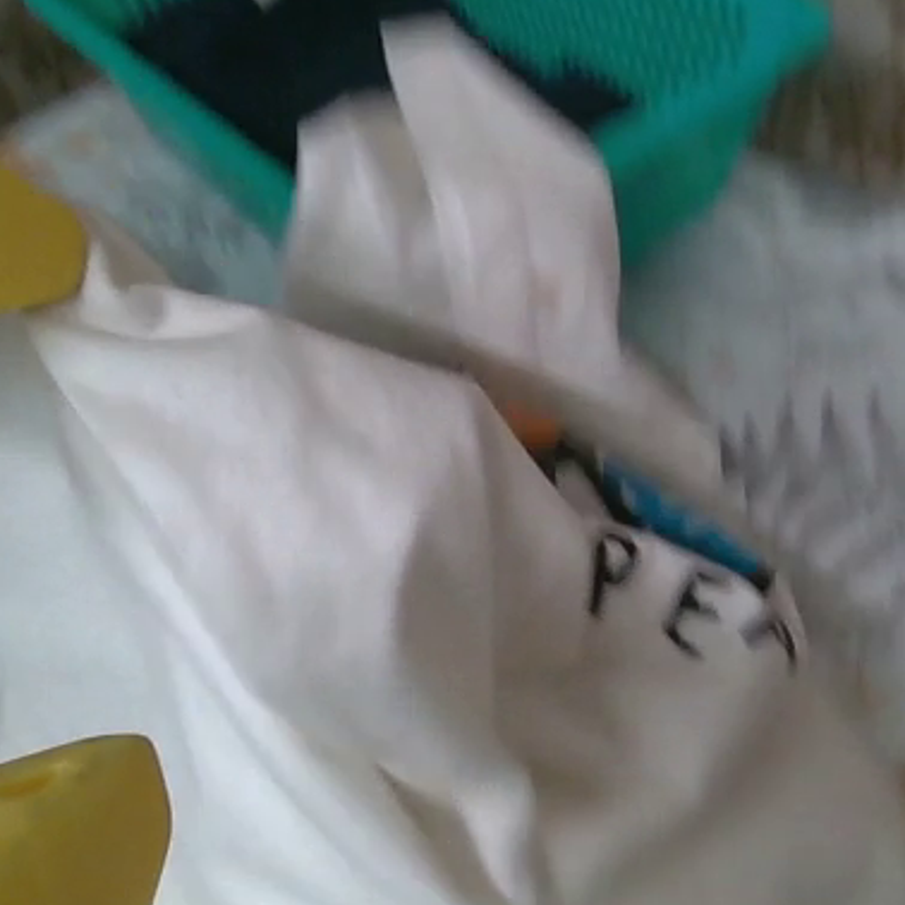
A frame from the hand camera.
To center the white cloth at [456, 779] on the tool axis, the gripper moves 2 centimeters to the left and 7 centimeters down.
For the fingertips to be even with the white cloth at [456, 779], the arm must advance 6 centimeters.
